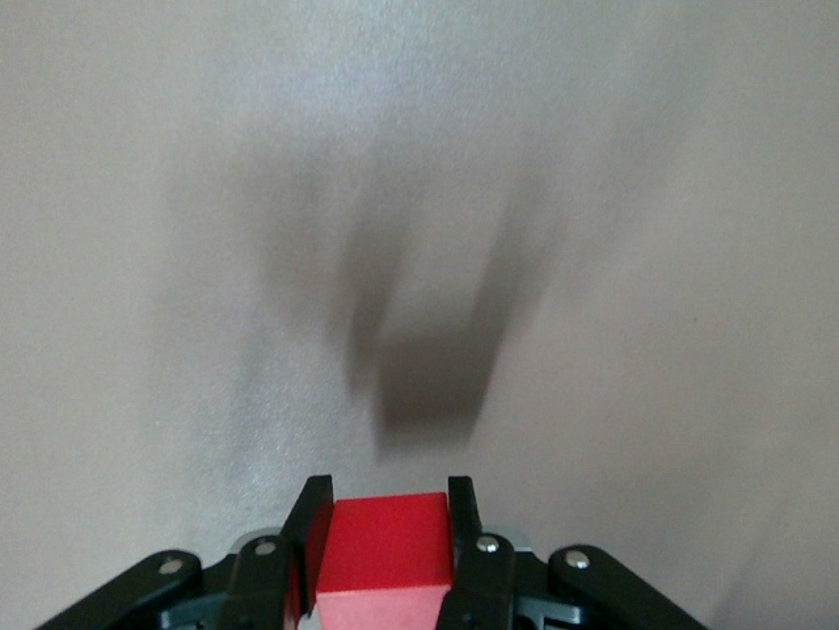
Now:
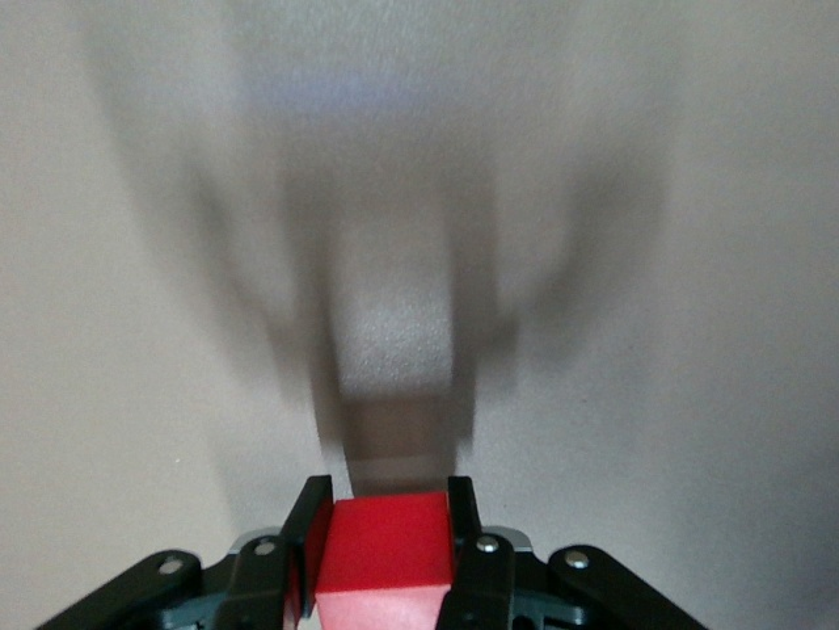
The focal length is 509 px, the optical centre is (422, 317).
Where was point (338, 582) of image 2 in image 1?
moved
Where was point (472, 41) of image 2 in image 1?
out of view
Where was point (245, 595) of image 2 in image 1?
on the gripper
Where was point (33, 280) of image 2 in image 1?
out of view
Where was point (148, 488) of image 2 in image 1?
out of view
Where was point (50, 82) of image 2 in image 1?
out of view
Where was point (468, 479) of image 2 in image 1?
on the gripper
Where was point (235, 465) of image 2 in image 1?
out of view
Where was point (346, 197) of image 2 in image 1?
out of view
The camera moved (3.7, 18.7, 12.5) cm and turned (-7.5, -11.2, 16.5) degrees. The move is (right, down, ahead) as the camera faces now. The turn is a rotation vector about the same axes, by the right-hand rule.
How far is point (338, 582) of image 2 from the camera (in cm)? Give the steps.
Same point in image 1: it moved, so can't triangulate
Depth ≈ 12.6 cm
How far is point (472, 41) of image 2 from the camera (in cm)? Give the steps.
Same point in image 1: out of view, so can't triangulate
Depth ≈ 12.0 cm
